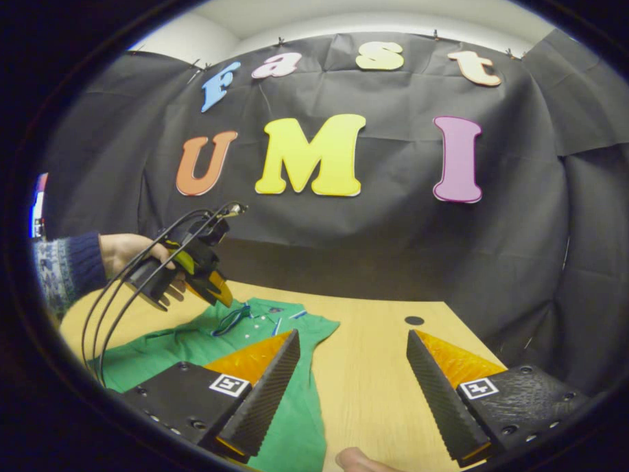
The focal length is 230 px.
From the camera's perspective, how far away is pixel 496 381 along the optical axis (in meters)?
0.05

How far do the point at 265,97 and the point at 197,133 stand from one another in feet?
1.15

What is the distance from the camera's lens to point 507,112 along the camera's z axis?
426mm

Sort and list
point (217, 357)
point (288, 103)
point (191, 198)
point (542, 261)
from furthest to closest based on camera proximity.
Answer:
point (191, 198)
point (288, 103)
point (542, 261)
point (217, 357)

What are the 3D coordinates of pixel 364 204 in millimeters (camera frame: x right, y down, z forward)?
(140, -101, 607)

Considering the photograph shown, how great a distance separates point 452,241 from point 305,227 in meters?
0.44

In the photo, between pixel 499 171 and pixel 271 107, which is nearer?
pixel 499 171

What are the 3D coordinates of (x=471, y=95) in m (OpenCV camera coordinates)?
(0.521, -0.593, 0.477)

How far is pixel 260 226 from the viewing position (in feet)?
2.29

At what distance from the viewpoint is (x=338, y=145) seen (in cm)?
63.1

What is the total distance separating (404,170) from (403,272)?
0.34 metres

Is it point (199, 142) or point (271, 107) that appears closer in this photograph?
point (271, 107)

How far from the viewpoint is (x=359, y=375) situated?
300 millimetres

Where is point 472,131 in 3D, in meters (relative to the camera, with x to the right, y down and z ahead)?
(0.472, -0.385, 0.485)

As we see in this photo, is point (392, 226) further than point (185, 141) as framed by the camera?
No

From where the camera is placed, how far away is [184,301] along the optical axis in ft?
1.78

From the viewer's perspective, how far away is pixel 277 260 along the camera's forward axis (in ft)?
2.29

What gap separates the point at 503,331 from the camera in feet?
1.49

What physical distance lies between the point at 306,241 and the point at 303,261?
0.236 feet

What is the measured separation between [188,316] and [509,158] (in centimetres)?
106.8

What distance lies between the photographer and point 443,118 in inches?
20.41

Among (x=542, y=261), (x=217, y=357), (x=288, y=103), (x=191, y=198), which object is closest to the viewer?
(x=217, y=357)

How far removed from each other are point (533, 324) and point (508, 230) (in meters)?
0.40
